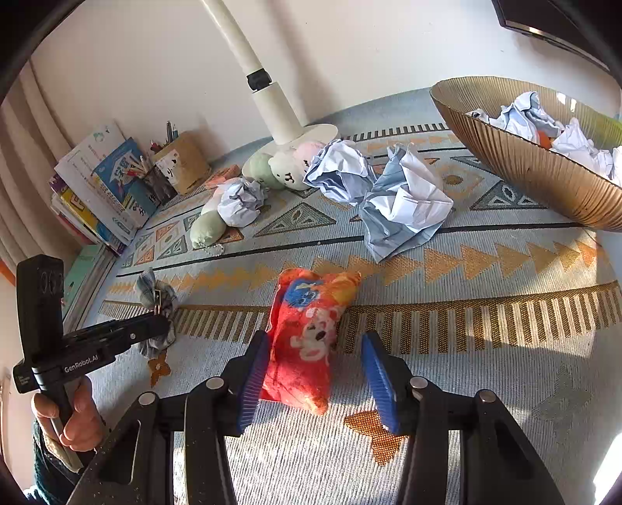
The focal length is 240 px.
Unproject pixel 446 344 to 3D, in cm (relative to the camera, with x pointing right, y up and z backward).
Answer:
(7.0, -3.7, -11.0)

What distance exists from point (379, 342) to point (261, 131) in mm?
453

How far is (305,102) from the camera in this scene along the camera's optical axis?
34.0 centimetres

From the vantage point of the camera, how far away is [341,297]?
0.432 ft

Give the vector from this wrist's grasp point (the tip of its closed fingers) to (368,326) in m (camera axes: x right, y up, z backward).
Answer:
(0.031, 0.007, -0.006)

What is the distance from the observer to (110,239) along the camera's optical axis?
42.5 centimetres

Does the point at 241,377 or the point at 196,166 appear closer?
the point at 241,377

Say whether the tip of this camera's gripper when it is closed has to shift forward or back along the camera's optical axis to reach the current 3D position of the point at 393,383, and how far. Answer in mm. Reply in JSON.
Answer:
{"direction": "back", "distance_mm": 54}

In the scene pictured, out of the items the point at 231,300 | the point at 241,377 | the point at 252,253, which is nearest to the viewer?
the point at 241,377

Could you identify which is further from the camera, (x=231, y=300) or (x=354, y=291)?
(x=231, y=300)

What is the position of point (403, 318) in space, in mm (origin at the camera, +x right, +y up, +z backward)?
(51, -24, -129)

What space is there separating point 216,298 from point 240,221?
0.087 m

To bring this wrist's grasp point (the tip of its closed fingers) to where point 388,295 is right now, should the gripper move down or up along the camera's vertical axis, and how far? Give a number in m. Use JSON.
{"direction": "up", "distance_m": 0.024}

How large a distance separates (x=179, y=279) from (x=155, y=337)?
0.086m

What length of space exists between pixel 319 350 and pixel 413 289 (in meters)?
0.067

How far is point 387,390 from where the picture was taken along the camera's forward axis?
7.4 cm

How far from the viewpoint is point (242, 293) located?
191 millimetres

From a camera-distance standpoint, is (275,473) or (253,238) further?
(253,238)

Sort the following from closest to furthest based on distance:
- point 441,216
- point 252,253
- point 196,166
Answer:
1. point 441,216
2. point 252,253
3. point 196,166

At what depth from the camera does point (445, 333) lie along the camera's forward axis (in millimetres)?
113

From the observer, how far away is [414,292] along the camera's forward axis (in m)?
0.136

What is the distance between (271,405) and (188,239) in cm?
26.5

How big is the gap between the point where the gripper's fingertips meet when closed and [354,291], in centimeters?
3.6

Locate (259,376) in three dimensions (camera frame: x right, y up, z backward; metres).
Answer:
(-0.023, -0.043, -0.095)

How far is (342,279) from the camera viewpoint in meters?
0.137

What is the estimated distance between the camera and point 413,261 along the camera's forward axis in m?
0.148

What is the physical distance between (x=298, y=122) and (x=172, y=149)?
25.9 centimetres
